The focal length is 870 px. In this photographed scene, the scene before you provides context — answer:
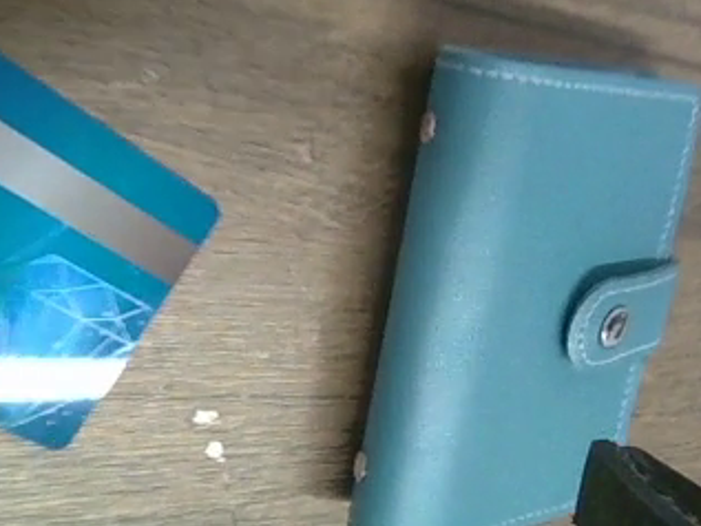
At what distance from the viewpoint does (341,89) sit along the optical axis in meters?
0.17

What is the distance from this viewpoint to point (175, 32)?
145 millimetres

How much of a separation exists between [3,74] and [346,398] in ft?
0.33

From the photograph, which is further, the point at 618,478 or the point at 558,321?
the point at 558,321

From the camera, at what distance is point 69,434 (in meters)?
0.16

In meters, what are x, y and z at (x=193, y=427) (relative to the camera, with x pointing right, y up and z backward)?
(-0.031, -0.032, -0.172)

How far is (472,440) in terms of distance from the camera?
0.603 feet

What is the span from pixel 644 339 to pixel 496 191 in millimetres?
65

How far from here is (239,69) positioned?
6.04 inches

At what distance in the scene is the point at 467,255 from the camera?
0.17m

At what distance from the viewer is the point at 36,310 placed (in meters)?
0.15

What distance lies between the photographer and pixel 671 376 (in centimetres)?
25.4

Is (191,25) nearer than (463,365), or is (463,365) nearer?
(191,25)

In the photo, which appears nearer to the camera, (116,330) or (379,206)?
(116,330)

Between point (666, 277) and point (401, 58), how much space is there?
0.08 meters

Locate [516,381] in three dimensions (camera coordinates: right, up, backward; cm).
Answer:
(3.4, -2.4, -18.5)

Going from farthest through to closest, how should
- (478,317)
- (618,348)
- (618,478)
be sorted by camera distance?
(618,348)
(478,317)
(618,478)

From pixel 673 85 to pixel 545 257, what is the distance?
0.165ft

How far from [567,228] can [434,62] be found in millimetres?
43

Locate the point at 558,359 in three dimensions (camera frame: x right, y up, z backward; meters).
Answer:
(0.044, -0.020, -0.190)

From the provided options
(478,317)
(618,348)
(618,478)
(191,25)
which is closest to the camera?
(618,478)

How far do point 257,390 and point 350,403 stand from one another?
2.4cm

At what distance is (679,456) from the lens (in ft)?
0.88
